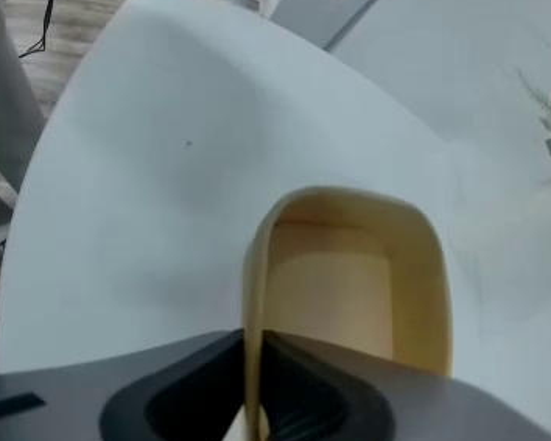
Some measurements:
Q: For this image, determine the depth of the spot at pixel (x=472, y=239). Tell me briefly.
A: Roughly 28.3 centimetres.
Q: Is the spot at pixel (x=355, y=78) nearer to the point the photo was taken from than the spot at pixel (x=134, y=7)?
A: Nope.
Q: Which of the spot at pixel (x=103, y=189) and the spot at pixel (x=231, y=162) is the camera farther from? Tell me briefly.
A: The spot at pixel (x=231, y=162) is the farther one.
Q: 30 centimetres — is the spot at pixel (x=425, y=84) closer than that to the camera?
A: Nope.
